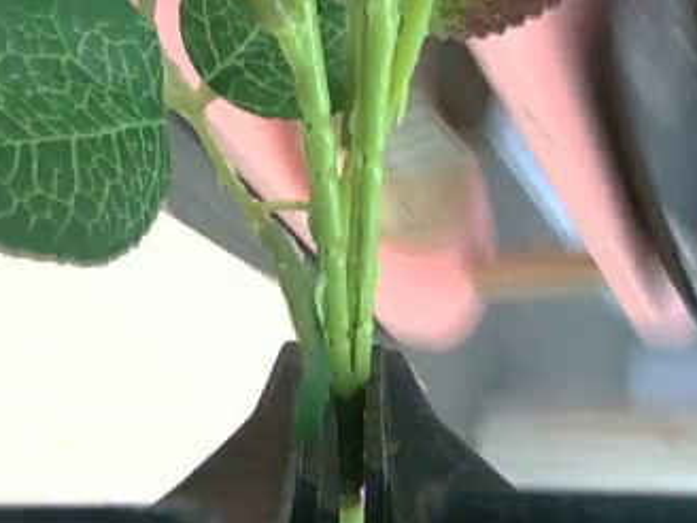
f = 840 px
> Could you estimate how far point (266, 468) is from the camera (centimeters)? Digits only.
8.7
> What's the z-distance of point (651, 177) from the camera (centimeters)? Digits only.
42.0
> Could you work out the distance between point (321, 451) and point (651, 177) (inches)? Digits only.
14.5
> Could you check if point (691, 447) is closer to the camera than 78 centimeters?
yes
